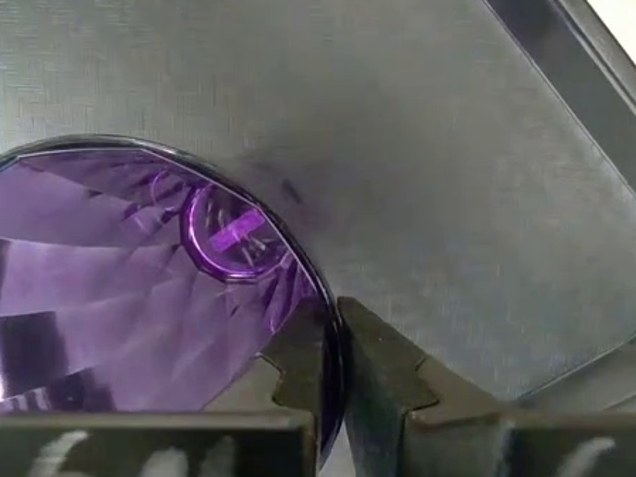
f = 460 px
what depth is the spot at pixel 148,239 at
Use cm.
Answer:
The depth is 14 cm.
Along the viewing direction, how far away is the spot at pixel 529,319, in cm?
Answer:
Somewhere near 23 cm.
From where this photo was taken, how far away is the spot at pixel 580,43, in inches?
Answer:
The depth is 8 in.
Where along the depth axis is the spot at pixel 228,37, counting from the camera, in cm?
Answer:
It's 22 cm away.
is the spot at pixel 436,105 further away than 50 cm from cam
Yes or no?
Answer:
no
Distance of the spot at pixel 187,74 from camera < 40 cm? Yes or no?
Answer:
yes
